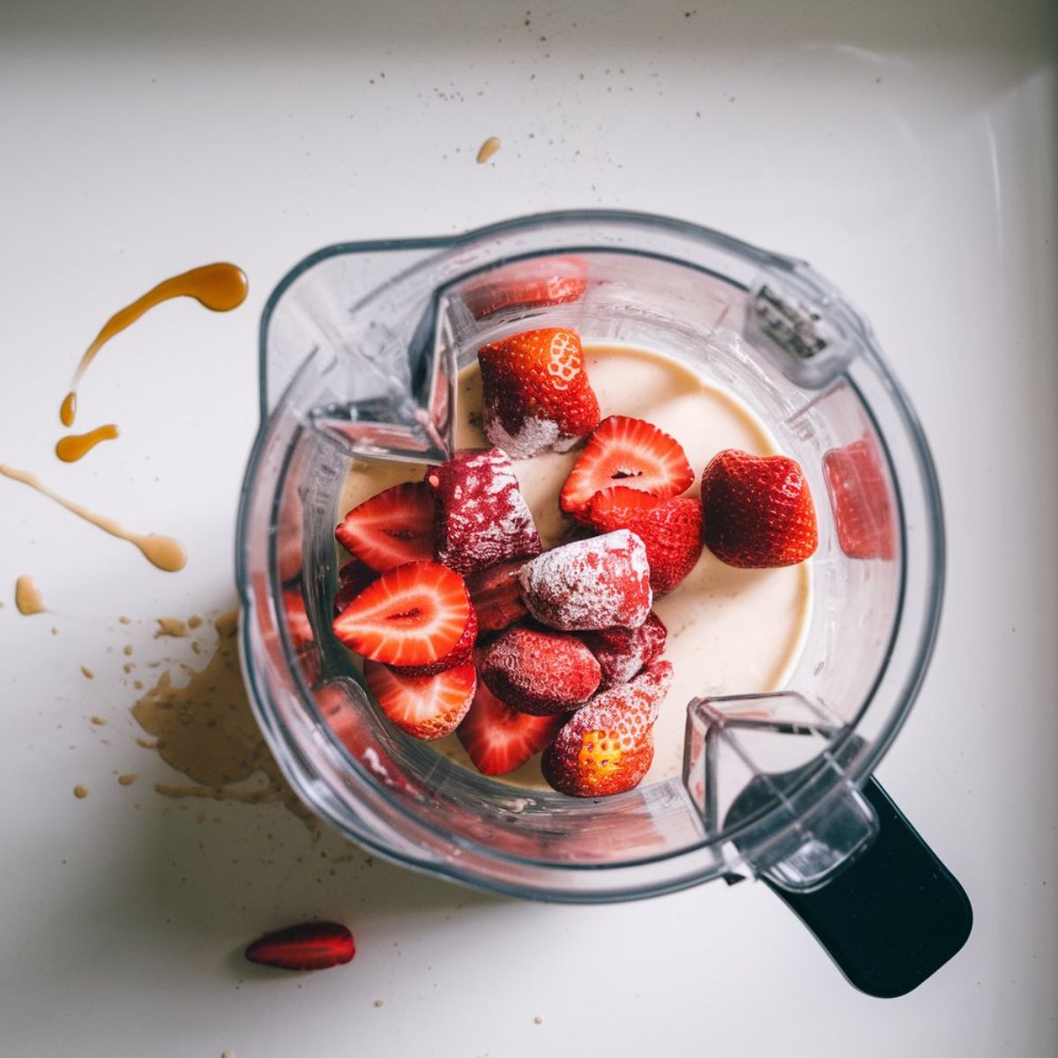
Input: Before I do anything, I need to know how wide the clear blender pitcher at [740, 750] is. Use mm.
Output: 186mm
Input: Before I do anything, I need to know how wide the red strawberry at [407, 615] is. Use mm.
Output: 27mm
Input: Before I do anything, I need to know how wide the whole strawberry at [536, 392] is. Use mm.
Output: 32mm
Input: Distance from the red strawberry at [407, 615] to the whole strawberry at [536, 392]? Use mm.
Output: 69mm
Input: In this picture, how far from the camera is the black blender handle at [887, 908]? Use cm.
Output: 41.5cm
